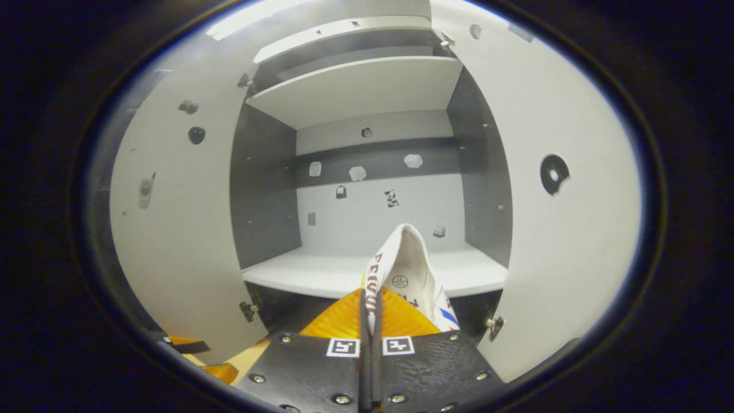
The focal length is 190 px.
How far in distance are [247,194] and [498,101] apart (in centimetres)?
50.2

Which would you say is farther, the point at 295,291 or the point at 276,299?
the point at 276,299

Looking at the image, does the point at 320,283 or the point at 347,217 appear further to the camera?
the point at 347,217

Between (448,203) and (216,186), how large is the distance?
21.90 inches

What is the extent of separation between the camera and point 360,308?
0.102 m

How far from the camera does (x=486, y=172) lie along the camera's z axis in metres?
0.290

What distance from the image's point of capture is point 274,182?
455mm

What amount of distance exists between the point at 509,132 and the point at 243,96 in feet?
1.761

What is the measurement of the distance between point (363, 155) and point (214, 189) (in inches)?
15.92

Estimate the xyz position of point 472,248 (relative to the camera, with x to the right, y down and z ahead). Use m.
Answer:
(0.249, 0.102, 0.382)

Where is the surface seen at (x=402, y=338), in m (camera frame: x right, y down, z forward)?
(0.016, 0.067, 0.065)

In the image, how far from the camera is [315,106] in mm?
423

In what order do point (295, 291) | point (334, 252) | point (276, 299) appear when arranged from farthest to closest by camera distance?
point (334, 252)
point (276, 299)
point (295, 291)

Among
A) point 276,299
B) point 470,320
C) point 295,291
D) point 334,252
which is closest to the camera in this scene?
point 295,291

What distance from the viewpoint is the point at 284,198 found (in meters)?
0.501

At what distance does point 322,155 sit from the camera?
534 mm

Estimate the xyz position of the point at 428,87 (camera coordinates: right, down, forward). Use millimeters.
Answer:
(149, -351, 344)

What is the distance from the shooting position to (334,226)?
53.6cm

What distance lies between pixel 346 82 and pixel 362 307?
46.5 cm

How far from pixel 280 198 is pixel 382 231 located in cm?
31.2

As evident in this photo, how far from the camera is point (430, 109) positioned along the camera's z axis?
462mm

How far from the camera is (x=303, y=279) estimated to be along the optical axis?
282mm
